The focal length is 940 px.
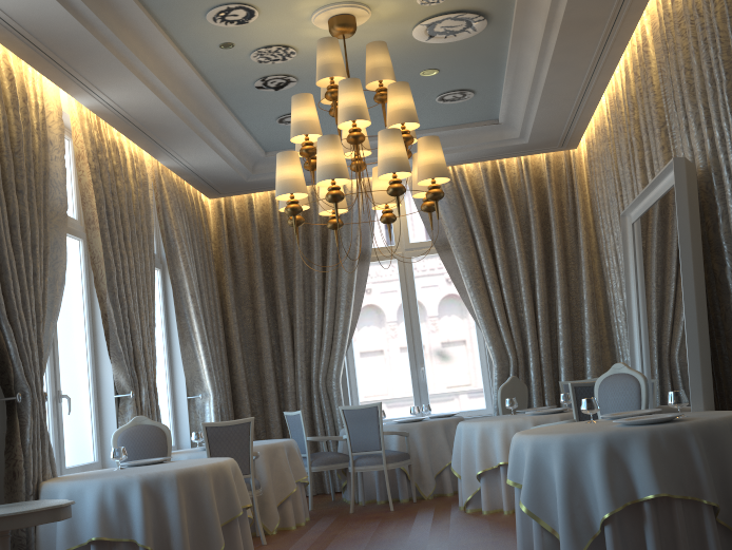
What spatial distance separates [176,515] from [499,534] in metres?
2.63

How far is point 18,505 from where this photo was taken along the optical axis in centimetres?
561

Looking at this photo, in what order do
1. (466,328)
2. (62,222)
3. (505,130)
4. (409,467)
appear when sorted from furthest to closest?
(466,328) → (505,130) → (409,467) → (62,222)

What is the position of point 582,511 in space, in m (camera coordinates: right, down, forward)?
(1.28, 1.40, 5.63)

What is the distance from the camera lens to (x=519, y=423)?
861cm

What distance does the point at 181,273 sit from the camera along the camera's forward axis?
1096 cm

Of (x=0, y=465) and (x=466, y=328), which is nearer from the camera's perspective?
(x=0, y=465)

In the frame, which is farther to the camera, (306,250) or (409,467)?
(306,250)

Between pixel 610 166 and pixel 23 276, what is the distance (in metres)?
6.65

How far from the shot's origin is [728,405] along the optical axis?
7081mm

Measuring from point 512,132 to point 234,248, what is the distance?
4038 mm

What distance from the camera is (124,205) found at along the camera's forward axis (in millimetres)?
9282

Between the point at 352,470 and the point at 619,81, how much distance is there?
4904mm

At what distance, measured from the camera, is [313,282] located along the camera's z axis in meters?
12.4

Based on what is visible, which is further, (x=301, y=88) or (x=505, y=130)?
(x=505, y=130)

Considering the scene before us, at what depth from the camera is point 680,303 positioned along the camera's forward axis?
710 centimetres

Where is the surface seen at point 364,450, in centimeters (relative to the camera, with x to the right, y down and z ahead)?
(-2, 183, 984)

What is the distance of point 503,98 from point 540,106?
474mm

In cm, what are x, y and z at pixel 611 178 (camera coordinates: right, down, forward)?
(280, -110, 1079)

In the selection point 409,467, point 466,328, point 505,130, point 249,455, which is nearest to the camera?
point 249,455

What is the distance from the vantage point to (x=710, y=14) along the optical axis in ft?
21.3

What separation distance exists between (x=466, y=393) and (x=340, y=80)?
41.1 feet

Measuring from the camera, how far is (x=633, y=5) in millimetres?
7630
